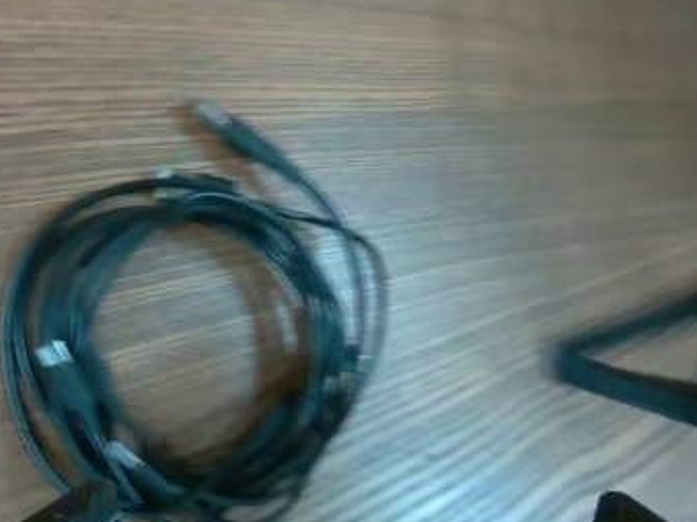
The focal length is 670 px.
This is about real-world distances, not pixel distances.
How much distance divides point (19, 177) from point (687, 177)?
20.21 inches

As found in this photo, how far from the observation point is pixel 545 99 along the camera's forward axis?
43.0 cm

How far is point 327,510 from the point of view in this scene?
28.7 cm

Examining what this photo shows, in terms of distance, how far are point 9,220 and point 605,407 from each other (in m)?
0.37

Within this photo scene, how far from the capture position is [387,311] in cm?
32.3

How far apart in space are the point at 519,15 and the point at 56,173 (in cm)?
30.8

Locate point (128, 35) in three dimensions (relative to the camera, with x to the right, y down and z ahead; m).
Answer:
(-0.084, -0.086, 0.258)

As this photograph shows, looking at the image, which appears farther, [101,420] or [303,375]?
[303,375]

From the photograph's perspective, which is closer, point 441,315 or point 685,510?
point 441,315

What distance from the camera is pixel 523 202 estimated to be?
15.84 inches

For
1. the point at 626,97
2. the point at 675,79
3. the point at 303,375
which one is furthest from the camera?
the point at 675,79

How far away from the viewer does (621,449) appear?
0.44m

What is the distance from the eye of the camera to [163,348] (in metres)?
0.25

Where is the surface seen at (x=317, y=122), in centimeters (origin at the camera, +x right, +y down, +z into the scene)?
(-1.4, -6.4, 31.0)

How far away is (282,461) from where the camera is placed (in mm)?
266

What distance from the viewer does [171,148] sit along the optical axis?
263 millimetres

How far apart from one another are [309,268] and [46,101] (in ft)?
0.39

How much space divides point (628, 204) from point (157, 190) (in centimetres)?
35.8

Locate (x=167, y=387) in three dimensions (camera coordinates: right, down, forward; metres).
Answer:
(-0.067, 0.047, 0.249)

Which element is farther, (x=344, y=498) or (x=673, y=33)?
(x=673, y=33)

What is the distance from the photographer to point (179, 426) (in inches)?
9.87

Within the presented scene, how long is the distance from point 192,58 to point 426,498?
0.23 meters

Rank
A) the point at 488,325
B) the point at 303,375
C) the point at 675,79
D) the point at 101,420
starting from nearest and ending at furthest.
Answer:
the point at 101,420
the point at 303,375
the point at 488,325
the point at 675,79
